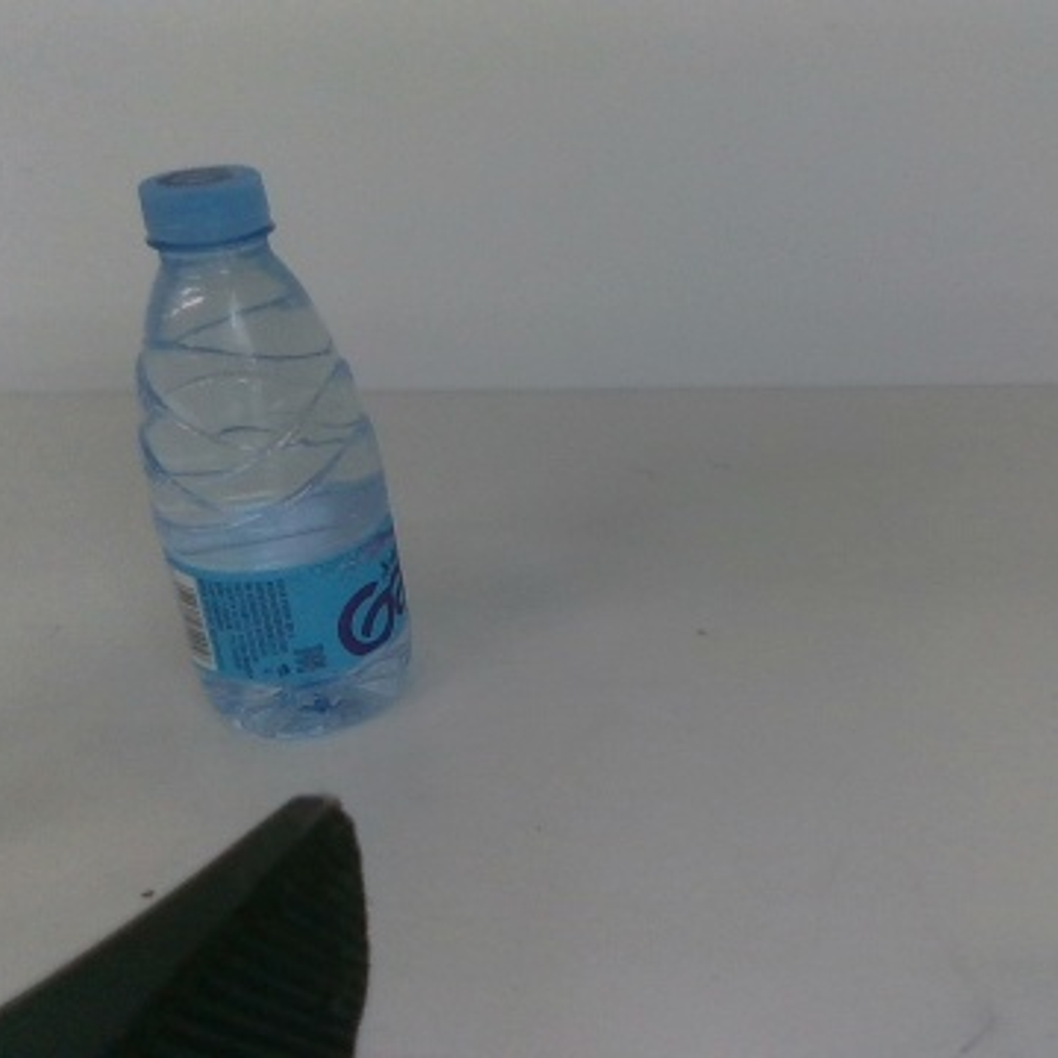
how long is the thing, the blue cap located at <204, 204>
1. 29 mm
2. 15 mm
1
From where this photo was taken, how far away is the blue cap located at <204, 204>?
1. 194 mm
2. 338 mm
3. 589 mm
2
Ignore everything else; how wide is the blue cap located at <204, 204>?
20 mm
